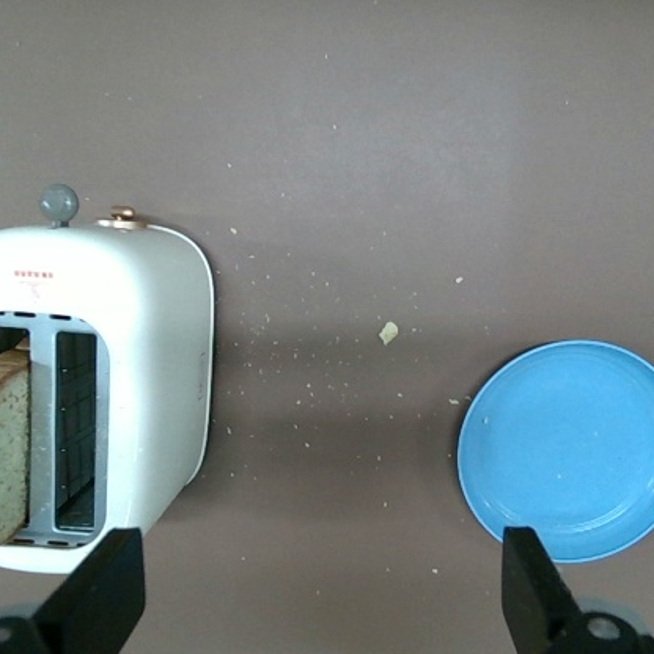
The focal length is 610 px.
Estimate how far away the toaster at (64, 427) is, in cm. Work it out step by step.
True span ≈ 22.1 cm
Edges: (54, 573), (79, 225)
Span in pixels = √((79 - 54)² + (573 - 225)²) = 349 px
Distance = focal length · true span / span in pixels = 610 · 22.1 / 349 = 38.6 cm
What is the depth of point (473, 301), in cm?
52.4
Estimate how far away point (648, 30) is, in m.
0.494
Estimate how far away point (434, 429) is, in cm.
53.8
